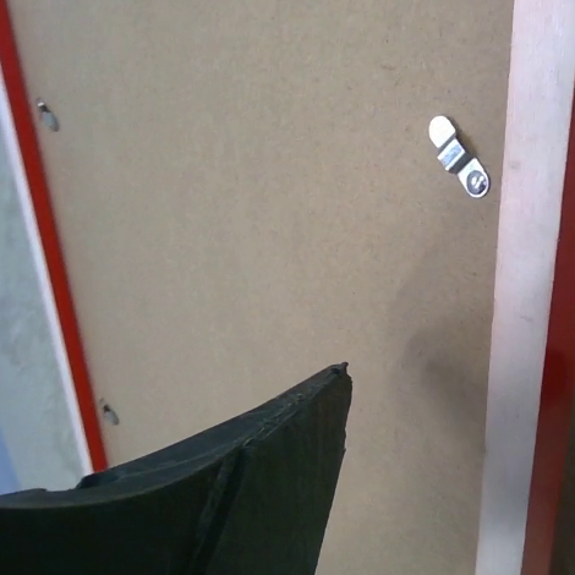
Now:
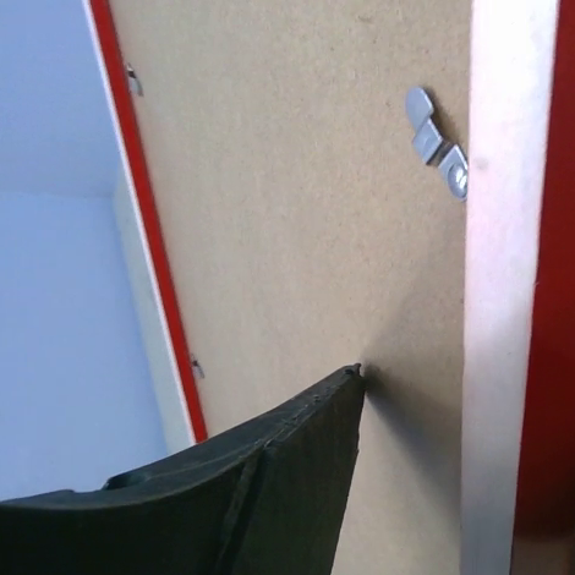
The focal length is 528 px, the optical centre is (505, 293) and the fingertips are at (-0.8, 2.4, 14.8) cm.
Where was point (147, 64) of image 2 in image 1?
[75, 99]
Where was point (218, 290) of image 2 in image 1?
[161, 317]
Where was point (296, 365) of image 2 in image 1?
[275, 370]
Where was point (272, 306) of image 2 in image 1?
[246, 318]
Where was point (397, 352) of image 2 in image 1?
[406, 329]
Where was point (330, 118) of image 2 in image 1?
[343, 142]
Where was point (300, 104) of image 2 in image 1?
[306, 133]
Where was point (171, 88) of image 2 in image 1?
[115, 123]
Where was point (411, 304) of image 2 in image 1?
[424, 285]
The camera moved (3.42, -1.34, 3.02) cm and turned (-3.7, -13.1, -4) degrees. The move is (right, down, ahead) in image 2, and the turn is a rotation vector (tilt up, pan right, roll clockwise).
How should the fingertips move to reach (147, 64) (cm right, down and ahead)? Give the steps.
Match in image 1: (75, 99)
Lens distortion: small
Without the rotation = (75, 99) rotated by (3.7, 13.1, 4) degrees = (252, 66)
Disparity in x = 252 - 147 = 105 px
Pixels from centre = 252 - 505 = -253 px
Depth = (focal length · move right - pixels from centre · move ahead) / disparity = (528 · 3.42 - (-253) · 3.02) / 105 = (1805.76 - (-764.06)) / 105 = 2569.82 / 105 = 24.5 cm
Right of the camera ≈ -16.9 cm
Down from the camera ≈ -10.8 cm
From the fingertips = (right, down, depth) - fingertips = (-16.9, -10.8, 24.5) - (-0.8, 2.4, 14.8) = (-16.1, -13.2, 9.7) cm
If I closed now, would that point be between the fingertips? no
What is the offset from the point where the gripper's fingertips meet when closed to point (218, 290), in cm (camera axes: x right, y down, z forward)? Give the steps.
Match in image 1: (161, 317)
Lens distortion: small
Without the rotation = (161, 317) rotated by (3.7, 13.1, 4) degrees = (313, 264)
Disparity in x = 313 - 218 = 95 px
Pixels from centre = 313 - 505 = -192 px
Depth = (focal length · move right - pixels from centre · move ahead) / disparity = (528 · 3.42 - (-192) · 3.02) / 95 = (1805.76 - (-579.84)) / 95 = 2385.6 / 95 = 25.1 cm
Right of the camera = (x - centre x) · depth / focal length = (218 - 505) · 25.1 / 528 = -13.6 cm
Down from the camera = (y - centre y) · depth / focal length = (290 - 293) · 25.1 / 528 = -0.1 cm
From the fingertips = (right, down, depth) - fingertips = (-13.6, -0.1, 25.1) - (-0.8, 2.4, 14.8) = (-12.8, -2.5, 10.3) cm
If I closed now, would that point be between the fingertips? no
